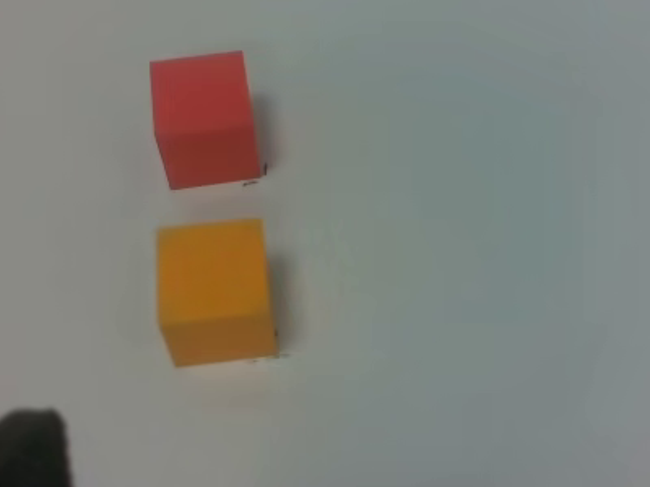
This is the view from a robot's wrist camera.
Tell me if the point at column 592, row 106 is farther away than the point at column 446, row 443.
yes
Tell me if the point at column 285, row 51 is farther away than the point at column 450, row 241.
yes
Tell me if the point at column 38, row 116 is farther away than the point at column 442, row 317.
yes
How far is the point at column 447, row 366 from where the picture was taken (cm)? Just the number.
37.8
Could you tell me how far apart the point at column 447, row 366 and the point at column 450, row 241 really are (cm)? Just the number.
5.7
